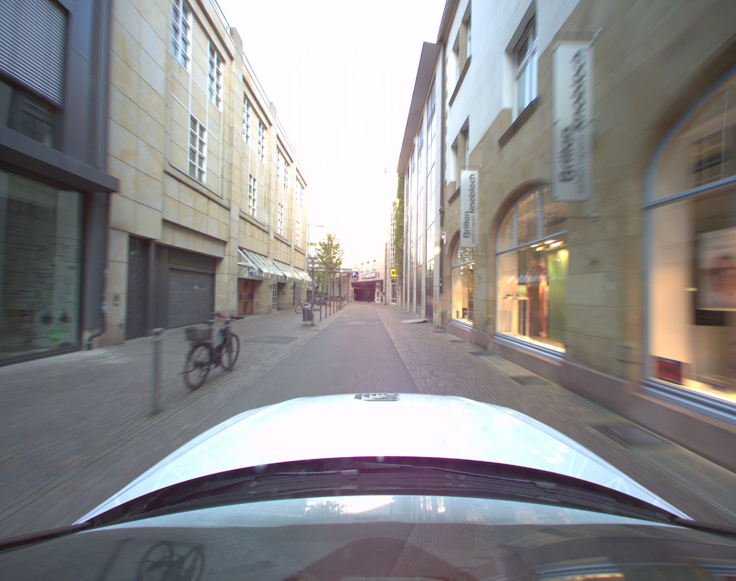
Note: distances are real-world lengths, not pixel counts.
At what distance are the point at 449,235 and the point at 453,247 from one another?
50 cm

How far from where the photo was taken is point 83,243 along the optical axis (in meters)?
6.71

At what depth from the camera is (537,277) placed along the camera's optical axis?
672cm

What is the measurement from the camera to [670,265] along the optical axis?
3.42 metres

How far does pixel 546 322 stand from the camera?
6155 millimetres

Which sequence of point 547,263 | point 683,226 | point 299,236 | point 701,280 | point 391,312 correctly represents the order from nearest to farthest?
1. point 701,280
2. point 683,226
3. point 547,263
4. point 391,312
5. point 299,236

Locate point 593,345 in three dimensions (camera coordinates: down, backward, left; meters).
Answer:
(0.78, -3.82, -3.05)

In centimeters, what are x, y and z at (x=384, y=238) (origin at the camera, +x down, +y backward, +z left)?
(-639, -3558, -148)

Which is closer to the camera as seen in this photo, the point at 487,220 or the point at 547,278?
the point at 547,278

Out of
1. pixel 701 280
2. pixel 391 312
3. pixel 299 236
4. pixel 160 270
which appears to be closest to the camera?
pixel 701 280

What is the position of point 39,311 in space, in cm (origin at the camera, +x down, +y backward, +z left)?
(54, -668, 810)

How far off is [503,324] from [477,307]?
89cm

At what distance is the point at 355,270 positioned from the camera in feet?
145

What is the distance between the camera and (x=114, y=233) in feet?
24.3

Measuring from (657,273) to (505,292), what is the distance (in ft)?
12.8

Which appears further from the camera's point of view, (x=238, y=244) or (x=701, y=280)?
(x=238, y=244)

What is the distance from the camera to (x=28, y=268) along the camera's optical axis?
6.71m

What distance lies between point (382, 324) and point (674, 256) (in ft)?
34.2

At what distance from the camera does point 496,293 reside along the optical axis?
7210 mm

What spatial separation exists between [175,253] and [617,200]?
42.3 feet

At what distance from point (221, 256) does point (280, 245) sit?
8.43m

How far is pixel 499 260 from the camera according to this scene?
7.32 meters

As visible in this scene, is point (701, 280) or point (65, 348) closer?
point (701, 280)
